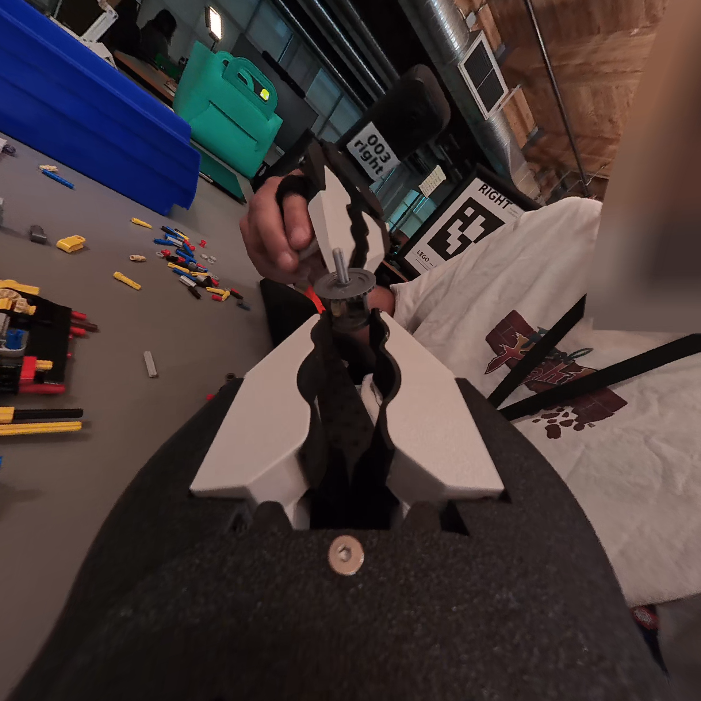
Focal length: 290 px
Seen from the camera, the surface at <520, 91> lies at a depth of 3696 millimetres.
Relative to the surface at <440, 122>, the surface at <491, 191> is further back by 507 millimetres.
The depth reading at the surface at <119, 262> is 275 millimetres.
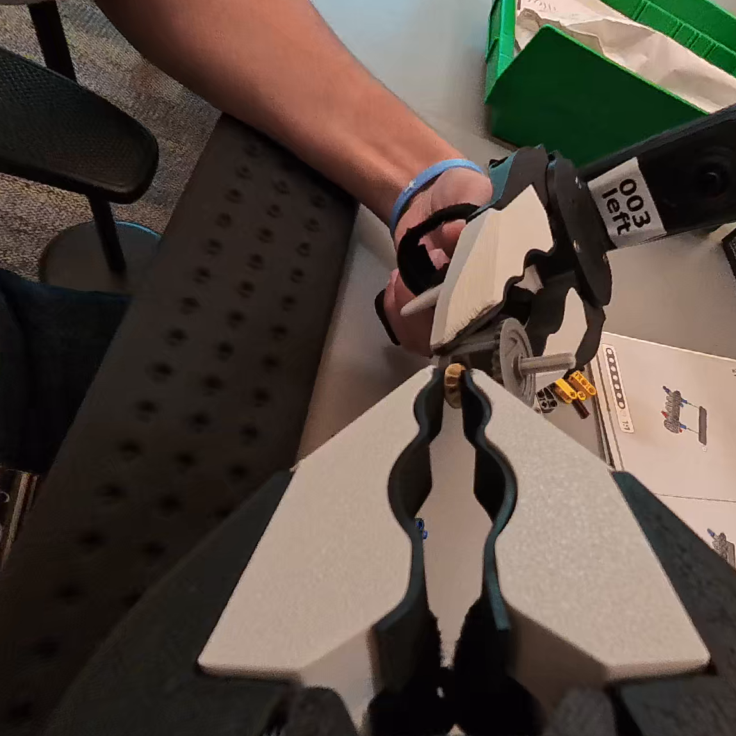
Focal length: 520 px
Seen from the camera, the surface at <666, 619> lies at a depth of 59 millimetres.
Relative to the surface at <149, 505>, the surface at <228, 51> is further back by 102 millimetres.
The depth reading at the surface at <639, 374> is 388 millimetres.
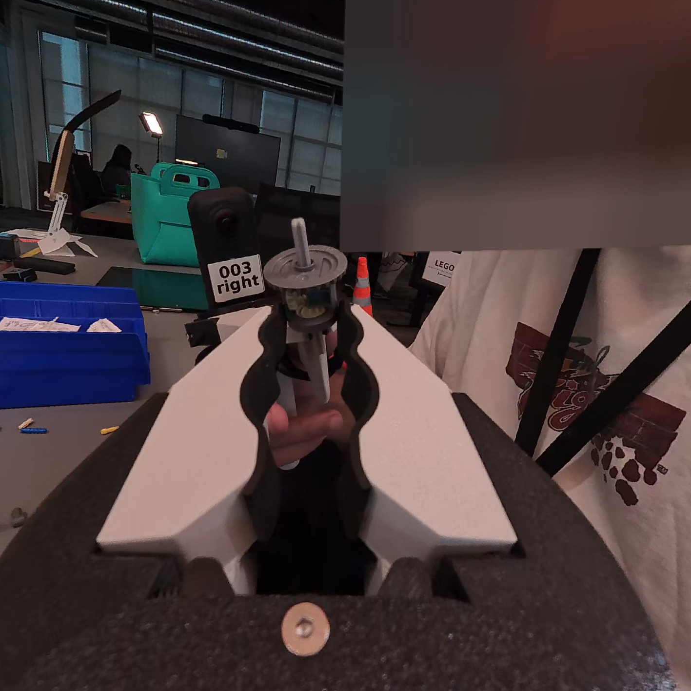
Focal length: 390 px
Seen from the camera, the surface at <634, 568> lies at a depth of 262 millimetres.
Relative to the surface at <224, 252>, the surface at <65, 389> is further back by 171 millimetres.
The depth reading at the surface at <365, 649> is 47 millimetres.
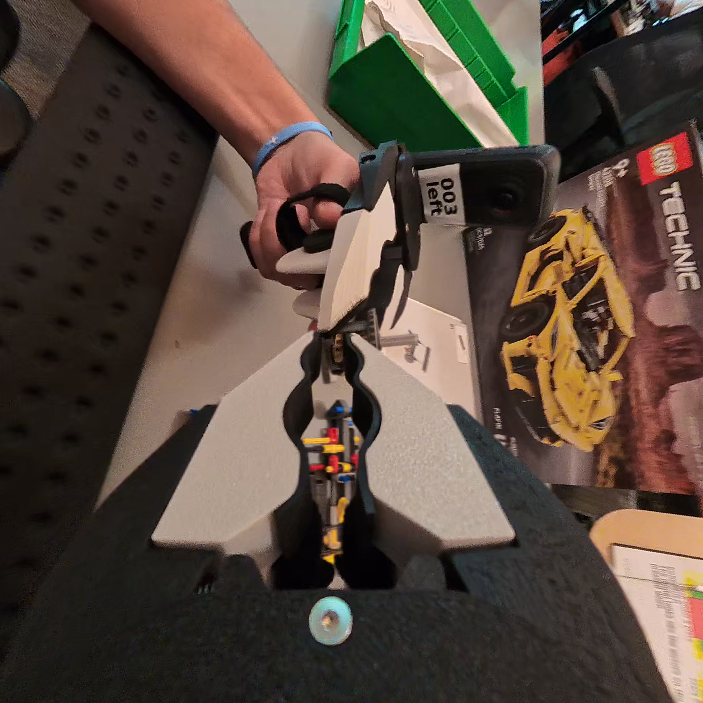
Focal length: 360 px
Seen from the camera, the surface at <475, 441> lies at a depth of 84 millimetres.
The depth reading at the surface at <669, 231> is 405 millimetres.
